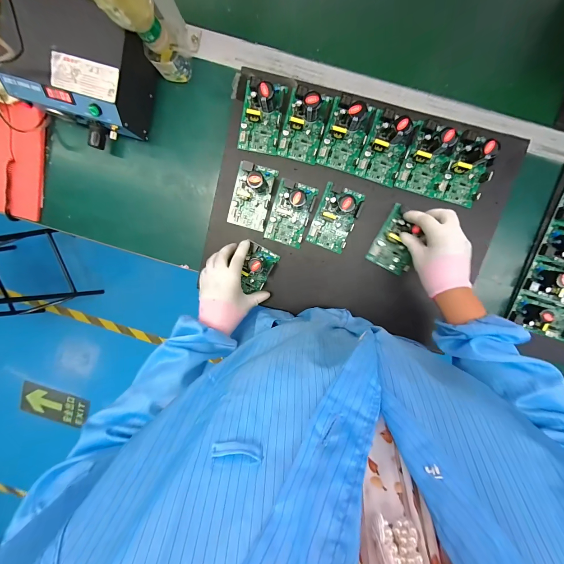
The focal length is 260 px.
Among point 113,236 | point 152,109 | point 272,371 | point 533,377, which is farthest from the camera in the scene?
point 113,236

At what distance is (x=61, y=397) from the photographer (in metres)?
1.422

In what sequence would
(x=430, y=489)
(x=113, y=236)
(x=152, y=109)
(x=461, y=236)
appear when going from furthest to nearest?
(x=113, y=236) → (x=152, y=109) → (x=461, y=236) → (x=430, y=489)

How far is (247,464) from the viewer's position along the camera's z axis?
160 millimetres

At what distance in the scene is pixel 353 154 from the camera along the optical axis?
44.8 cm

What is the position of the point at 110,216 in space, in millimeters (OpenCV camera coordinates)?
(-368, -140, 564)

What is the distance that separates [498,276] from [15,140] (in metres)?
0.992

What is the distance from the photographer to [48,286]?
1.409 meters

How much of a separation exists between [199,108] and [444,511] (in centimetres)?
64.5

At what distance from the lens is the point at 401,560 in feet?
0.418

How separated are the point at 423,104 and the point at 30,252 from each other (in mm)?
1745

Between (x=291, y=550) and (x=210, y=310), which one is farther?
(x=210, y=310)

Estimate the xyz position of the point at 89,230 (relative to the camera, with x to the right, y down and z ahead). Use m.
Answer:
(-0.418, -0.112, 0.568)

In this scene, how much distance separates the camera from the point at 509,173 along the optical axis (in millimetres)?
445

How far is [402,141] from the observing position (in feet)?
1.448

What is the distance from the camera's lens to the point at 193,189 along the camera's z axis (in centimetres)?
53.9

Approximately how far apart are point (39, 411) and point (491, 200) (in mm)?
2177

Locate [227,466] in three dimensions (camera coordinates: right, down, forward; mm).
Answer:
(-33, 112, 159)

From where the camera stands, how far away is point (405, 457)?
163mm

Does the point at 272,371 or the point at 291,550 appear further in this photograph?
the point at 272,371

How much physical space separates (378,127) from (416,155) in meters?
0.078

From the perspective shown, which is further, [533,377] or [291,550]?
[533,377]

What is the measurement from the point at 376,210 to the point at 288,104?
23.7cm
